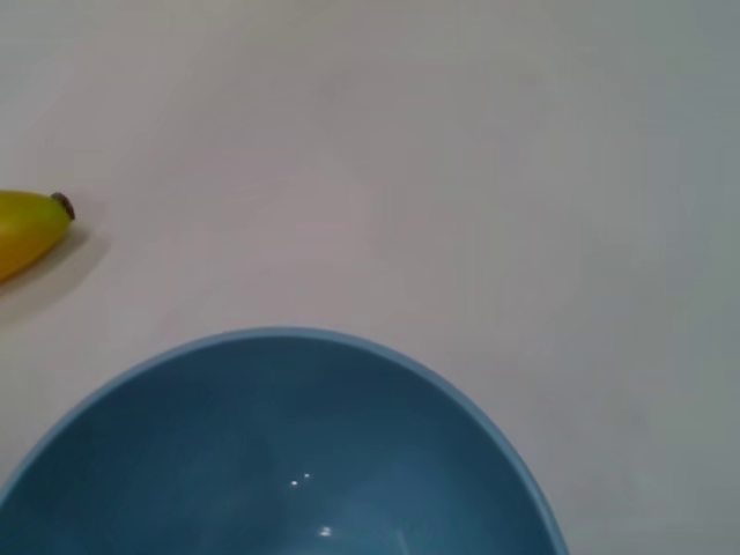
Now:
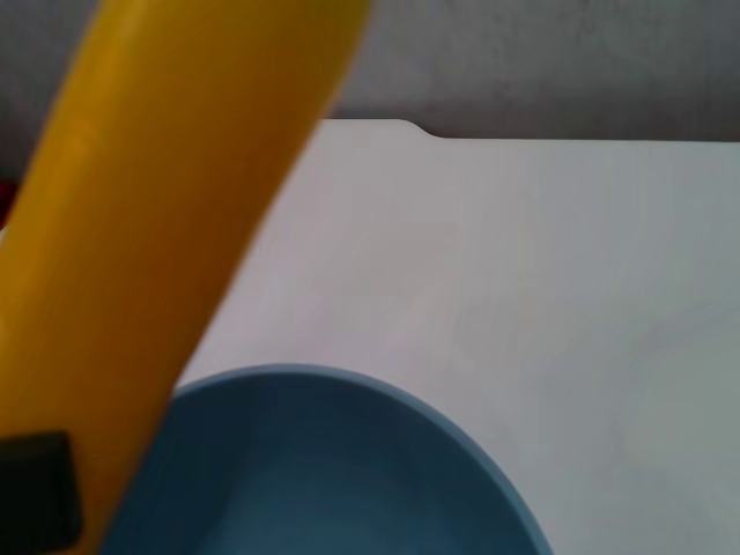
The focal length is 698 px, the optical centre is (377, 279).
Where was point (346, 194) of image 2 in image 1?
out of view
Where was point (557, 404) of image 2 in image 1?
[400, 129]
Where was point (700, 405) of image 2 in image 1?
[549, 145]
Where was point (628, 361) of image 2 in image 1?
[486, 92]
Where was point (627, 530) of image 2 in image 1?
[445, 262]
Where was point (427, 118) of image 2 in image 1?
out of view
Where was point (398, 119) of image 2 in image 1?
out of view
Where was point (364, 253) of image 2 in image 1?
out of view
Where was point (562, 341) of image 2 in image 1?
[419, 62]
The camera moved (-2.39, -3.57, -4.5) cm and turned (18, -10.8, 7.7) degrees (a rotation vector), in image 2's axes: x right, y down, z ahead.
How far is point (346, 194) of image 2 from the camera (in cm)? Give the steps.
In image 1: out of view, so can't triangulate
Estimated depth ≈ 54.7 cm
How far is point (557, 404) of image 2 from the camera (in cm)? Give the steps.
In image 1: (400, 129)
Lens distortion: small
Corrected for the turn = (400, 129) rotated by (-18, 10.8, -7.7) degrees = (527, 339)
Parallax in y = 339 − 404 = -65 px
Pixels from centre = 339 − 279 = 60 px
Depth = (focal length × move down − pixels from centre × move ahead) / parallax = (698 × (-3.57) − 60 × (-4.5)) / (-65) = (-2491.86 − (-270)) / (-65) = -2221.86 / (-65) = 34.2 cm
